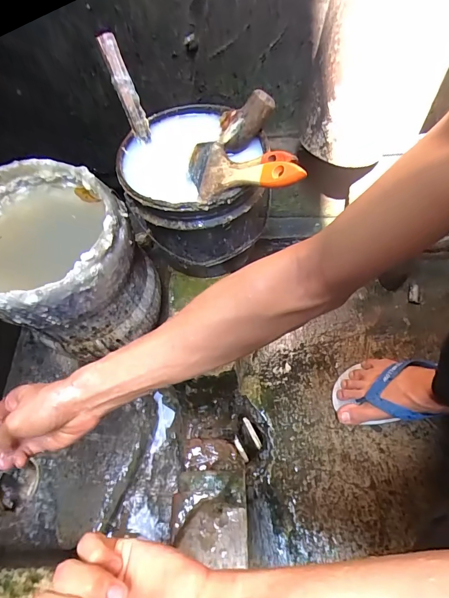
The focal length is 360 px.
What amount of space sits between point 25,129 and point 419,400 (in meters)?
0.77

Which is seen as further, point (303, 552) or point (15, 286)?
point (15, 286)

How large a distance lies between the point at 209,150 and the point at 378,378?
0.41 m

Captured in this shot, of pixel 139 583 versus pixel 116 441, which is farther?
pixel 116 441

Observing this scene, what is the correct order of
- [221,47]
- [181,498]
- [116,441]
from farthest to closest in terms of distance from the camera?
[116,441] > [221,47] > [181,498]

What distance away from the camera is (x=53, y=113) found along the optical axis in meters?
0.60

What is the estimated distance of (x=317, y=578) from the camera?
0.22m

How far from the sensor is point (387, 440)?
54.7 centimetres

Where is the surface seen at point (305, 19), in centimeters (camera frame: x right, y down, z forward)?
(10.6, -36.7, 47.0)

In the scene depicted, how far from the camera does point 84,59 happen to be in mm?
539

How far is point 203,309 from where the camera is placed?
0.33 m

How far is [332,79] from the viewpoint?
44.3cm

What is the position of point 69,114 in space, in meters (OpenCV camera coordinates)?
(-0.263, -0.314, 0.609)

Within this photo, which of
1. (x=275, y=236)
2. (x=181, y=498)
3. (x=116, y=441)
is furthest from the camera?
(x=275, y=236)

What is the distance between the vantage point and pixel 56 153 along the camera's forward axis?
0.67m

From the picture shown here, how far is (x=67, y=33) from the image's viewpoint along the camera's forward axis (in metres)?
0.51

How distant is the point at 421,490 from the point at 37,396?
1.720ft

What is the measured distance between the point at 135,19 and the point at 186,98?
12.4cm

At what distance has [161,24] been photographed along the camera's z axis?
49.3 cm

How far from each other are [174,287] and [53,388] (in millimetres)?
276

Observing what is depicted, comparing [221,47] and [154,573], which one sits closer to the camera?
[154,573]

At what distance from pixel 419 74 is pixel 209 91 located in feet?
1.02

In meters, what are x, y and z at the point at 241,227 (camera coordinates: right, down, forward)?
(0.024, -0.101, 0.511)
